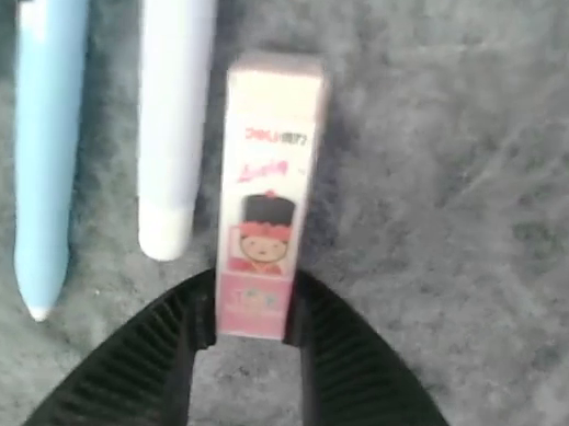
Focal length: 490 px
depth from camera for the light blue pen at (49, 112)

Close to 9.2 cm.

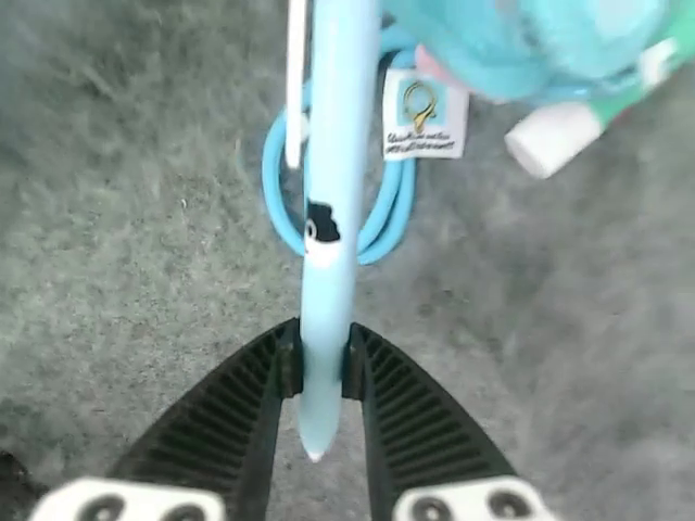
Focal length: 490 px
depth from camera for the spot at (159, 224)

Close to 17.2 cm.

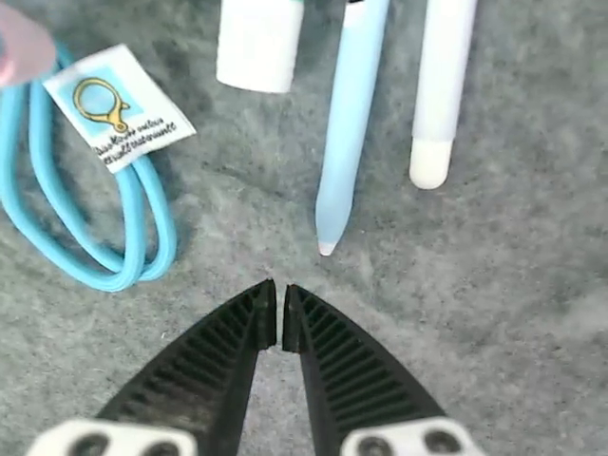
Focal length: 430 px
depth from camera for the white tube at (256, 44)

Close to 10.5 cm.

